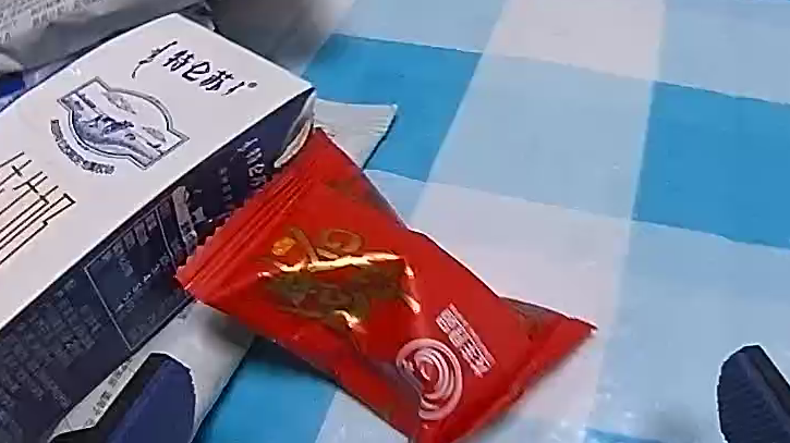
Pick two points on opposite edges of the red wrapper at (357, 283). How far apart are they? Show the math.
Actual span ≈ 7.1 cm
Edge pixels: (252, 197), (510, 409)
Span in the image = √((510 - 252)² + (409 - 197)²) = 334 px
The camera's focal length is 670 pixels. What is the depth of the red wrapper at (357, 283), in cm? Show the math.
Depth = focal length × actual span / span in the image = 670 × 7.1 / 334 = 14.2 cm
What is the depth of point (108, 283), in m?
0.117
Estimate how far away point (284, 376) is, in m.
0.150
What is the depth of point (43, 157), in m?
0.124
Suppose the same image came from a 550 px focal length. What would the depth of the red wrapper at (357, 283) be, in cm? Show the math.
Depth = focal length × actual span / span in the image = 550 × 7.1 / 334 = 11.7 cm
